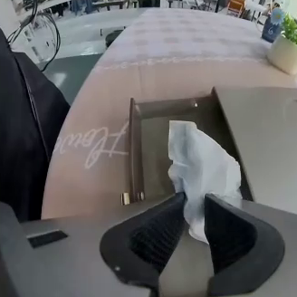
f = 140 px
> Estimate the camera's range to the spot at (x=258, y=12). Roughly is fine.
67 in
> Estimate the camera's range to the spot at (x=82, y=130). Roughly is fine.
9 in
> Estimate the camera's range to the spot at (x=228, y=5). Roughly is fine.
70 in
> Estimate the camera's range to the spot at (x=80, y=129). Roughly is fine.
9 in
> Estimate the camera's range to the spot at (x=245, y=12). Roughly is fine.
78 in
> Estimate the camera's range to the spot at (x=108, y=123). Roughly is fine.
8 in
